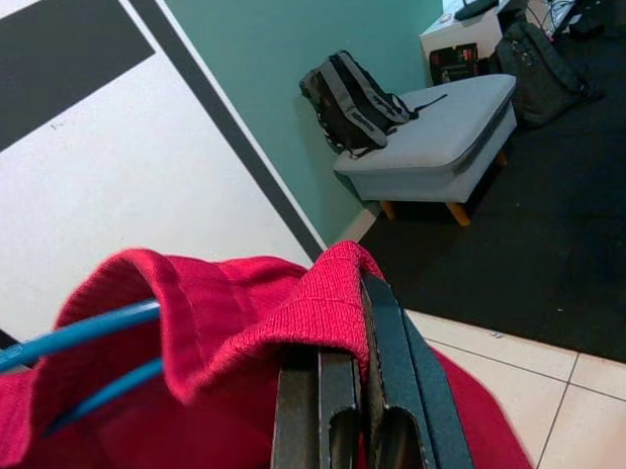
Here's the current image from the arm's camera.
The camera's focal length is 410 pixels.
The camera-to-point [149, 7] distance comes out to 110 cm.
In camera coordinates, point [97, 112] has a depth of 105 cm.
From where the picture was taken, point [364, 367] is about 7 cm away.
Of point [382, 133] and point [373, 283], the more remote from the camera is point [382, 133].
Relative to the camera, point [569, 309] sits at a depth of 101 cm.
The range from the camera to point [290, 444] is 6 cm.
